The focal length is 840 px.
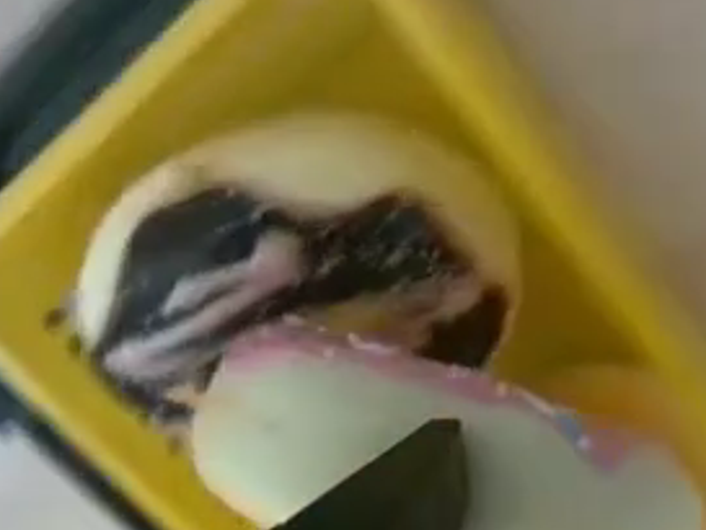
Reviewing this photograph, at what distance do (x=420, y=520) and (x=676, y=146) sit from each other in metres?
0.114

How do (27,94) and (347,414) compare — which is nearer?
(347,414)

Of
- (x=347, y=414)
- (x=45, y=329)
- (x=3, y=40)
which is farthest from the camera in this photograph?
(x=3, y=40)

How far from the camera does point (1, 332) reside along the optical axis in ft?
0.565

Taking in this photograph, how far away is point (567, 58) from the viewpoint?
164mm

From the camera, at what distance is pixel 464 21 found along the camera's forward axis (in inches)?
6.55

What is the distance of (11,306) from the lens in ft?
0.568

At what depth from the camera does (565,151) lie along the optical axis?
0.172m

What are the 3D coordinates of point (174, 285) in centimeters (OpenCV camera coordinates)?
(-2.6, 0.3, 13.7)

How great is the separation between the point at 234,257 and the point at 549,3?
0.079 metres

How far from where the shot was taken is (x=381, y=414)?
4.27 inches

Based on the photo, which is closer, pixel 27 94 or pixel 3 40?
pixel 27 94

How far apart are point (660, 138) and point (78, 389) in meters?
0.125

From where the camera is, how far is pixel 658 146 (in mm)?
165

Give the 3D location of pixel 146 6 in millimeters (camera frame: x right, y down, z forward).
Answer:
(-37, -48, 171)

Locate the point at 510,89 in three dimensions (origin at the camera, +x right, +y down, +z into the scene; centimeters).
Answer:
(3.2, -3.5, 16.7)

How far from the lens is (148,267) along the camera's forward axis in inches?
5.49

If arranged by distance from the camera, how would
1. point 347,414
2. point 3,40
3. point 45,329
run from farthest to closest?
point 3,40
point 45,329
point 347,414

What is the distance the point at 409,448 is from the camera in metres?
0.094

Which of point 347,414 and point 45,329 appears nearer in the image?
point 347,414

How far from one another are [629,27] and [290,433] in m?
0.101

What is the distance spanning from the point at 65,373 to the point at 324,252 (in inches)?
2.75

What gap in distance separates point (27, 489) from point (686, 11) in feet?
0.800
